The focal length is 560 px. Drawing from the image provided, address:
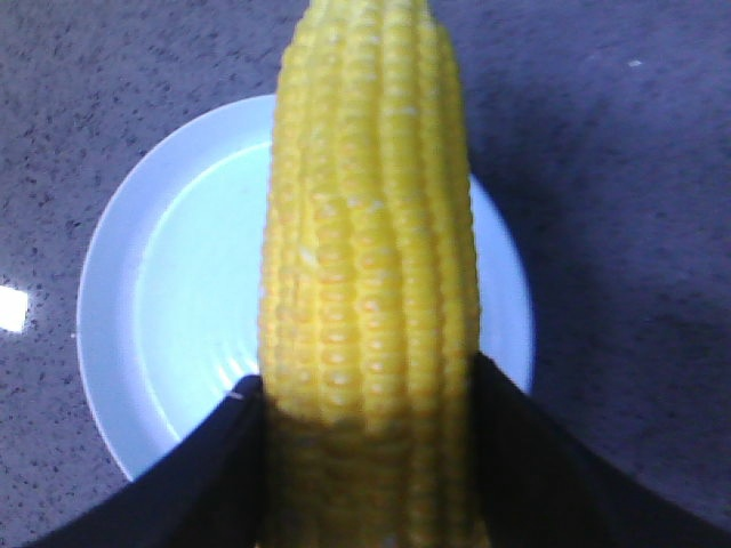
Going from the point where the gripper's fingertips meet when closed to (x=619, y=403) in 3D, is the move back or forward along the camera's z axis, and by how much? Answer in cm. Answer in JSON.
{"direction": "forward", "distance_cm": 9.5}

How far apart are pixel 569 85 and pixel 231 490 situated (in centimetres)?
20.9

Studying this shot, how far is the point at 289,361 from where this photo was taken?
3.82 inches

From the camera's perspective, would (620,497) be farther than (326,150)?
No

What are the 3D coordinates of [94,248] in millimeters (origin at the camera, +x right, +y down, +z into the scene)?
(-113, -5, 240)

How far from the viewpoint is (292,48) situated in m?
0.115

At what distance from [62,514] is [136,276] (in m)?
0.112

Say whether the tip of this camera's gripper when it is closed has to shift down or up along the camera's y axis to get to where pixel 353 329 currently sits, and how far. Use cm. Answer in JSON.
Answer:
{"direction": "up", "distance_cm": 2.0}

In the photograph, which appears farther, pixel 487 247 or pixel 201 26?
pixel 201 26

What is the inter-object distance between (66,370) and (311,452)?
221mm

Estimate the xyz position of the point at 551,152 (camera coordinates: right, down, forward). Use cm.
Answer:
(7.6, -4.3, 22.6)

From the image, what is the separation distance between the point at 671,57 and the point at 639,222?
6.6 centimetres

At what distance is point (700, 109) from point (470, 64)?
0.294ft

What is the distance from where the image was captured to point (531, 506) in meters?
0.068

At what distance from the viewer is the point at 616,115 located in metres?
0.222

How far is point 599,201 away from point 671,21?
76 millimetres

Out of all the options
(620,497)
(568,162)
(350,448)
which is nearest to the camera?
(620,497)

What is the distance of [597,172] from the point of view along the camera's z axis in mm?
221

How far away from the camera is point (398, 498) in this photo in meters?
0.090

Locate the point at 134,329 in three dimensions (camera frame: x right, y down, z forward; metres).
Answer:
(-0.099, 0.030, 0.246)

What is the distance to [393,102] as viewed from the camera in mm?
103

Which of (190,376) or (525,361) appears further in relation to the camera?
(190,376)

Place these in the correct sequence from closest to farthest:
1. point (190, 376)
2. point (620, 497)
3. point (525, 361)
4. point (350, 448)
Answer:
point (620, 497) < point (350, 448) < point (525, 361) < point (190, 376)

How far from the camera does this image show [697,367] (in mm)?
207

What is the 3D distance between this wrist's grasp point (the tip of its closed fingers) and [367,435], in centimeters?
2.6

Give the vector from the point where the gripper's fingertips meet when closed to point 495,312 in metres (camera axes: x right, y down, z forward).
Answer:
(0.046, -0.013, 0.092)

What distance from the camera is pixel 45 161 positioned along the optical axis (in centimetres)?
27.5
